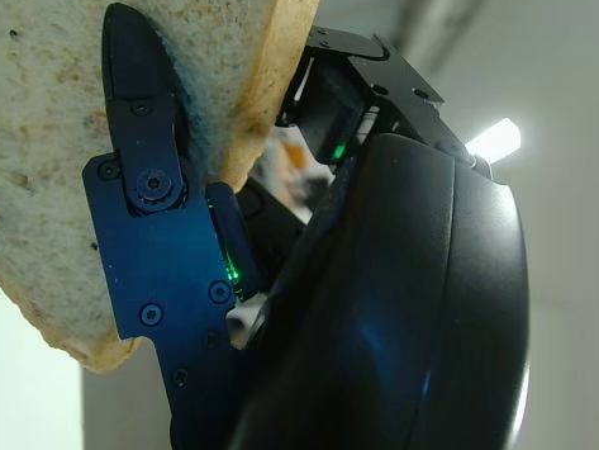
Can you tell how far point x=142, y=223 is from the camera? Measure in metres. Leave out the unit. -> 0.074
Which is nearest the camera out of point x=48, y=399 and point x=212, y=297? -> point x=212, y=297
please estimate depth for point x=6, y=391
Measure in metres. Leave out the unit. -> 0.423
Say the depth of point x=153, y=244. Measure in metres. Leave out the unit. -> 0.073
What's the length of the vector from point x=48, y=399 to point x=153, y=244? Measure in metres. Leave out the unit. -> 0.575
Please report the distance between the lens and point x=0, y=420. Measure in metres. Leave out the unit. -> 0.407
Let me know the depth of point x=208, y=432. Measure in metres. Leave out the unit. -> 0.069
